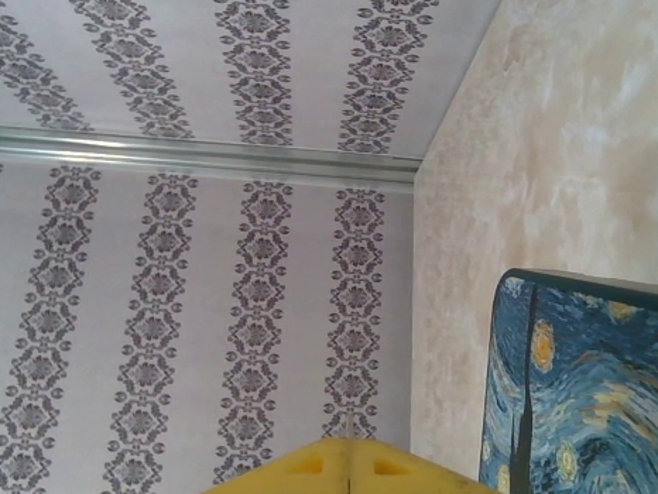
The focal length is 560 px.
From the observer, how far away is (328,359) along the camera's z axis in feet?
2.44

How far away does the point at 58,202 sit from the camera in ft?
2.56

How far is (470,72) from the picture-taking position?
503 millimetres

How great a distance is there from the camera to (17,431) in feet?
2.29

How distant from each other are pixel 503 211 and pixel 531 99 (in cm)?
7.9

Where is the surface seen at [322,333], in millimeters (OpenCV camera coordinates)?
(-8, 118, 751)

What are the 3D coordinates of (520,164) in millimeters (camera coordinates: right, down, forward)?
(125, -54, 360)

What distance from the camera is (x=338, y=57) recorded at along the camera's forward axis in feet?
1.91

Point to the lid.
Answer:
(645, 408)

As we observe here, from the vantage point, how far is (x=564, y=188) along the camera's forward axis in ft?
0.96

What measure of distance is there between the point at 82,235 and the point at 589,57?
687mm

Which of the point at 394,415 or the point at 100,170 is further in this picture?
the point at 100,170

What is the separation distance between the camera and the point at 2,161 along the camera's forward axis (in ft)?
2.60

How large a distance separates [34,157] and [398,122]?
51.2cm

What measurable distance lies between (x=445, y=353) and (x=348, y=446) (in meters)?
0.45

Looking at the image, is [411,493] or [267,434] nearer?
[411,493]

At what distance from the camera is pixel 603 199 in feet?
0.83

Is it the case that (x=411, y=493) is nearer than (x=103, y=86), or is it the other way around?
(x=411, y=493)
